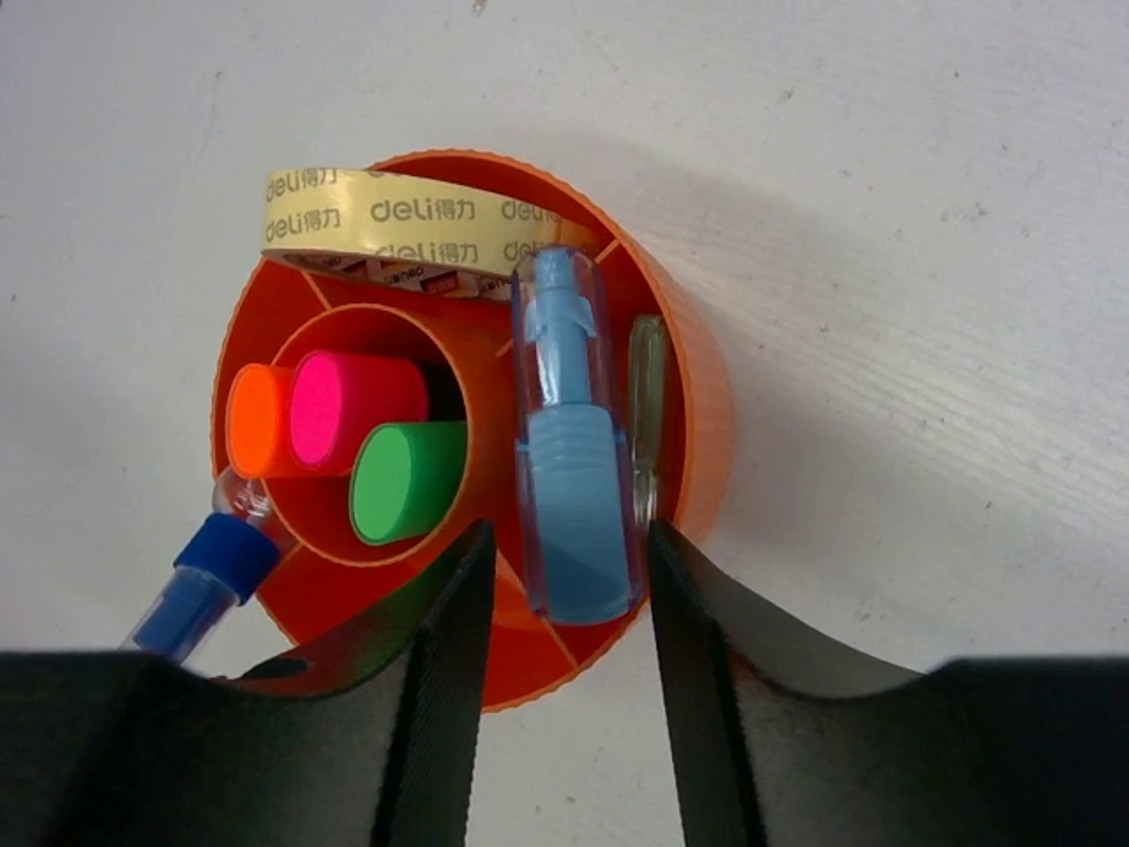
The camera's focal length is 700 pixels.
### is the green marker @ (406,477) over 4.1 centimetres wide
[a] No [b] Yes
a

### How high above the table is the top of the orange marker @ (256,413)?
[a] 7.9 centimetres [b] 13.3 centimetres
b

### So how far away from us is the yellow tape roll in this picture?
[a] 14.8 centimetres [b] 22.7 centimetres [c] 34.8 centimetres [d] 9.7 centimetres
a

